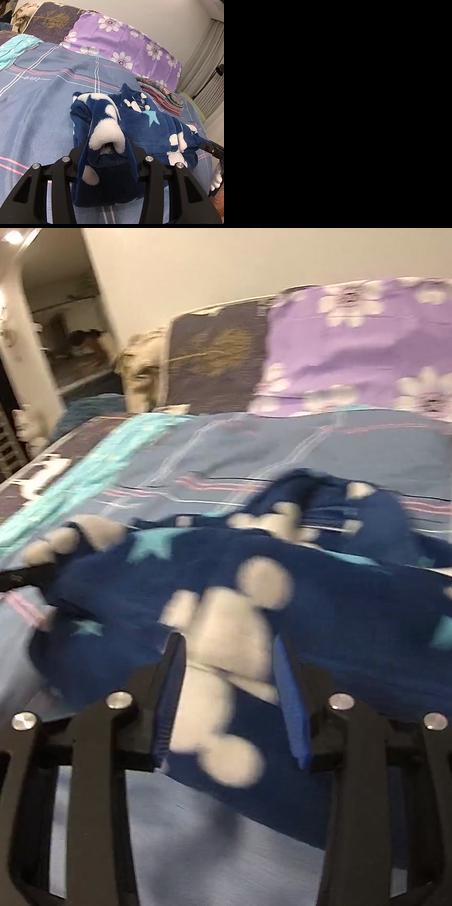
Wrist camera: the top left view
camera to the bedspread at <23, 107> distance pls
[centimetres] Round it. Around 17 centimetres.
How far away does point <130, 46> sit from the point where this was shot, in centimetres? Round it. Close to 92 centimetres.
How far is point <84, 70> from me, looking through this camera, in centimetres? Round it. Somewhere near 44 centimetres.
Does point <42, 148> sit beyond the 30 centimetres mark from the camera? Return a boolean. false
